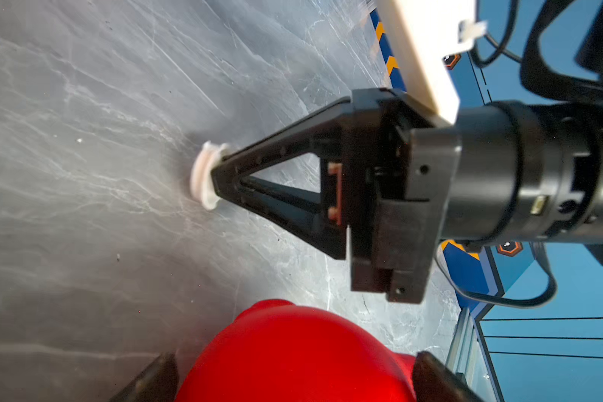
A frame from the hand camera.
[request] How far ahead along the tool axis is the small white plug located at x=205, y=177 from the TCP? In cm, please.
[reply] Around 7.8 centimetres forward.
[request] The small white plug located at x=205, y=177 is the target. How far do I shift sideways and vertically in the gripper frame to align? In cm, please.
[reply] Go 5.2 centimetres left and 4.4 centimetres up.
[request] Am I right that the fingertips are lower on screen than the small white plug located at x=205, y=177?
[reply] Yes.
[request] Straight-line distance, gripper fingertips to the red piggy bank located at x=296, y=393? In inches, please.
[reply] It measures 1.0 inches.
